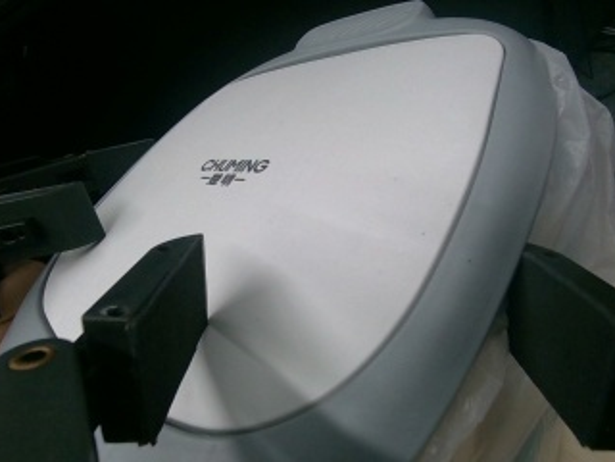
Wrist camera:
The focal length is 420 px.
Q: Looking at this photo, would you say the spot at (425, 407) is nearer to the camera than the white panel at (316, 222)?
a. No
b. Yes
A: b. Yes
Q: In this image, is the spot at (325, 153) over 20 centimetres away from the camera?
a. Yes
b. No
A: b. No
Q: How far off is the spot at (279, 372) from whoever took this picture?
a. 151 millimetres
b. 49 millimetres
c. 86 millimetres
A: c. 86 millimetres
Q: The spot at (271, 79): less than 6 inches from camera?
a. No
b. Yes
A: a. No
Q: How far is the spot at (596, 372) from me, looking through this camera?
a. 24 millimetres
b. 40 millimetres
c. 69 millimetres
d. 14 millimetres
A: c. 69 millimetres
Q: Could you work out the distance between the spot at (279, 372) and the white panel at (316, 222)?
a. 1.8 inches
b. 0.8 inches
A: a. 1.8 inches
